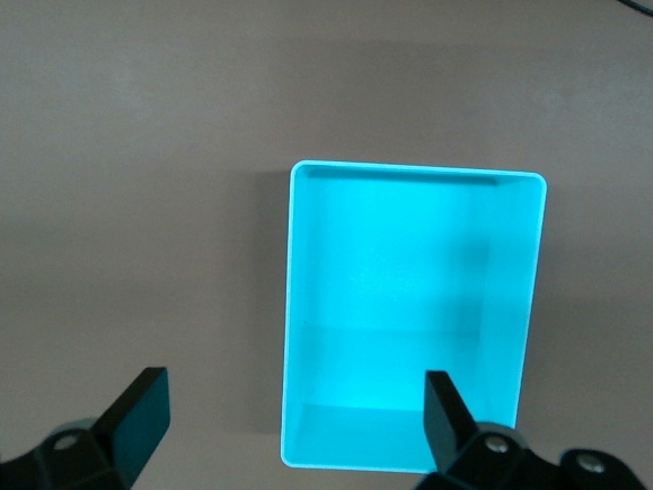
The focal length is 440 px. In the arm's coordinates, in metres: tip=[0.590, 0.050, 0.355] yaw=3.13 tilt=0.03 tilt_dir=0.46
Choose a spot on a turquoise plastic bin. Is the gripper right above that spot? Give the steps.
Turquoise plastic bin: pixel (413, 259)
Spot straight below the gripper: (325, 233)
Offset right in the picture ≈ 0.104 m
Offset up in the picture ≈ -0.033 m
Picture right, in the arm's axes = (cos(yaw), sin(yaw)) = (cos(3.13), sin(3.13)) = (-1.000, 0.012)
Picture up, in the arm's axes = (-sin(yaw), cos(yaw)) = (-0.012, -1.000)
Move = offset right * picture right + offset up * picture up = 0.104 * (-1.000, 0.012) + (-0.033) * (-0.012, -1.000) = (-0.104, 0.034) m
New position = tip + move = (0.590, 0.050) + (-0.104, 0.034) = (0.486, 0.084) m
Length of the move = sqrt((-0.104)^2 + 0.034^2) = 0.109 m
Lined up (within 0.02 m)? 0.109 >= 0.02, so no
